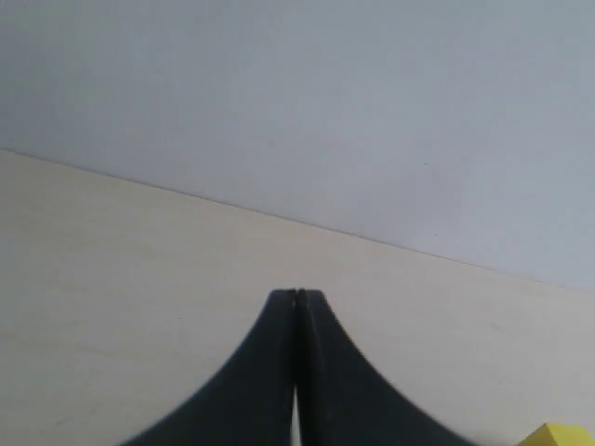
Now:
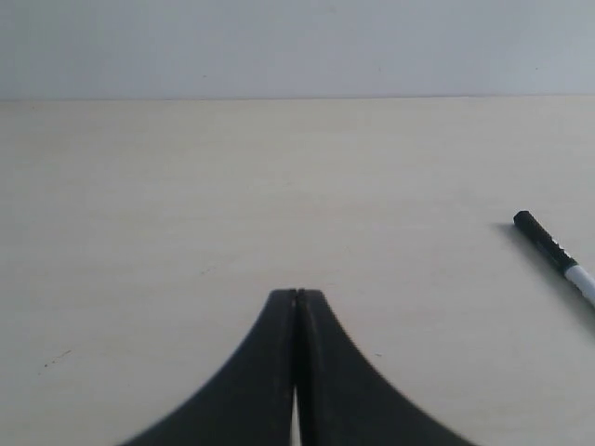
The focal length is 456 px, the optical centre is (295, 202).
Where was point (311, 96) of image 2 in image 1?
[237, 207]
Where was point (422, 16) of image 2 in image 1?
[351, 174]
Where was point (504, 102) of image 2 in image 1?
[401, 260]
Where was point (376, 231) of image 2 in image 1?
hidden
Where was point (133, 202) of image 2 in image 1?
[17, 314]
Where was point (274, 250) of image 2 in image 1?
[140, 410]
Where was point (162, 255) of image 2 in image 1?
[26, 397]
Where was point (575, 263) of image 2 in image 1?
out of view
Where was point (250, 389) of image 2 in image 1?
on the gripper
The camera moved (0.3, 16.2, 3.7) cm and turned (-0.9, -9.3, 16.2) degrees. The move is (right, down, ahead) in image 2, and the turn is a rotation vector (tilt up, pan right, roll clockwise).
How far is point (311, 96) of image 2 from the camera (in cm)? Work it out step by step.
Match in image 1: (237, 207)
Lens distortion: small
Corrected for the turn = (237, 207) rotated by (0.9, 9.3, -16.2) degrees = (313, 205)
Disparity in y = 205 - 96 = 109 px
Pixels from centre = 205 - 202 = 3 px
Depth = (focal length * move down - pixels from centre * move ahead) / disparity = (456 * 16.2 - 3 * 3.7) / 109 = (7387.2 - 11.1) / 109 = 7376.1 / 109 = 67.7 cm
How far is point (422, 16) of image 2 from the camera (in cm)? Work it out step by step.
Match in image 1: (351, 174)
Lens distortion: small
Corrected for the turn = (351, 174) rotated by (0.9, 9.3, -16.2) degrees = (416, 140)
Disparity in y = 140 - 16 = 124 px
Pixels from centre = 140 - 202 = -62 px
Depth = (focal length * move down - pixels from centre * move ahead) / disparity = (456 * 16.2 - (-62) * 3.7) / 124 = (7387.2 - (-229.4)) / 124 = 7616.6 / 124 = 61.4 cm
